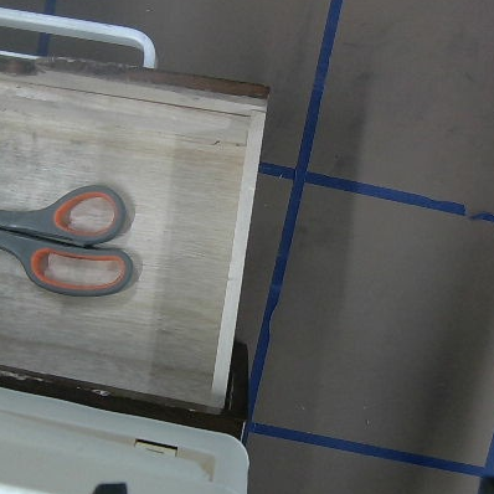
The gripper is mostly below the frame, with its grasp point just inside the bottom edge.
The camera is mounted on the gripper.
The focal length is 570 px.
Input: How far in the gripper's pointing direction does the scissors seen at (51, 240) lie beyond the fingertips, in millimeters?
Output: roughly 256 mm
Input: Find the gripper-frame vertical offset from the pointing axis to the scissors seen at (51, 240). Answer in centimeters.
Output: 6.4 cm up
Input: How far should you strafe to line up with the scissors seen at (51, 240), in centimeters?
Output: 15.9 cm to the left
